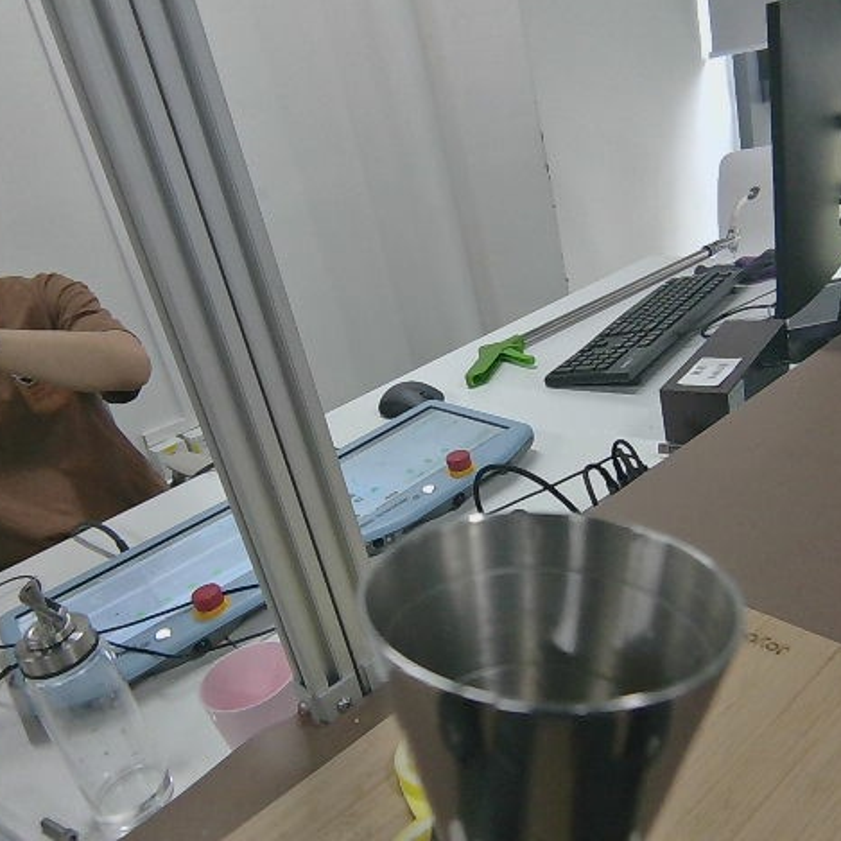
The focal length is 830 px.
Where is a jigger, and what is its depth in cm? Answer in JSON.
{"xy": [554, 648], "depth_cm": 19.6}
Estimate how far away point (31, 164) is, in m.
2.103
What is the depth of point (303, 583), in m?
0.494
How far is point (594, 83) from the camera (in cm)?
234.4
